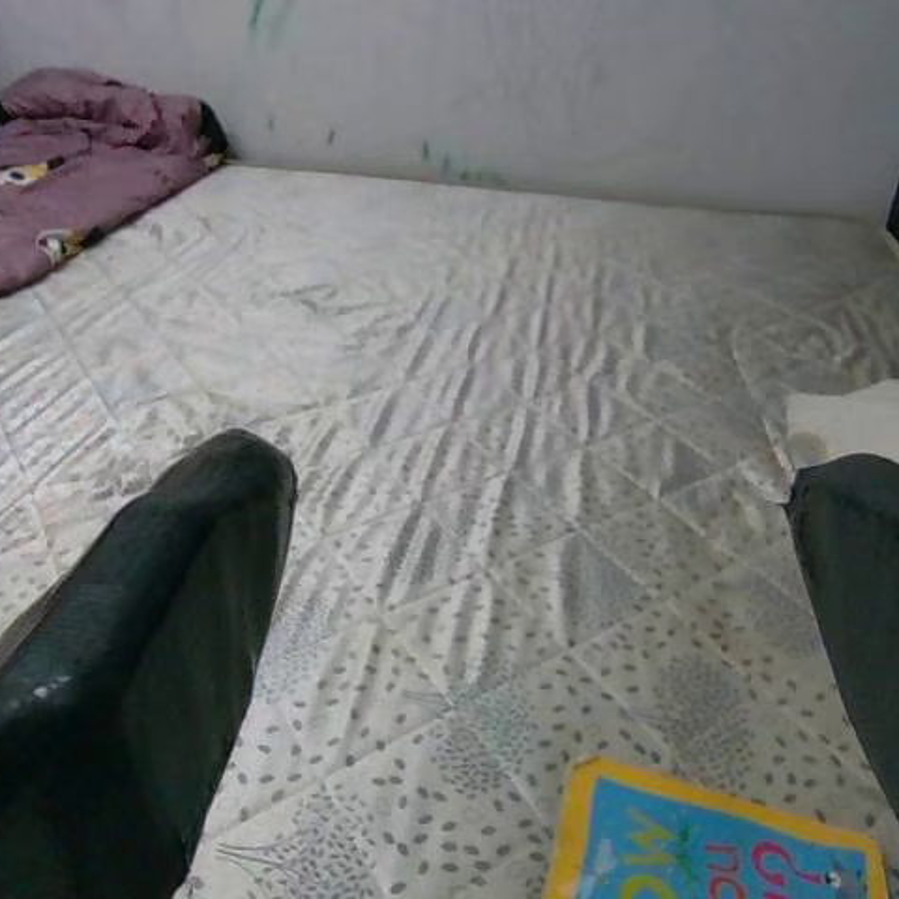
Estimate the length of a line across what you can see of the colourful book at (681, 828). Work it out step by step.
Real size ≈ 17.9 cm
Edges: (559, 828), (843, 828)
Size in the image = 843 - 559 = 284 px
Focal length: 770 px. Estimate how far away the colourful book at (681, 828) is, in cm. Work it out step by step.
Depth = focal length · real size / size in the image = 770 · 17.9 / 284 = 48.5 cm
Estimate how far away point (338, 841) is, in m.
0.455
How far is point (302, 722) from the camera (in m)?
0.519
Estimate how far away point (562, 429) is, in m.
0.814
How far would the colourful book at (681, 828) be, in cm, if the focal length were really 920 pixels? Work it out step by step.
Depth = focal length · real size / size in the image = 920 · 17.9 / 284 = 58.0 cm
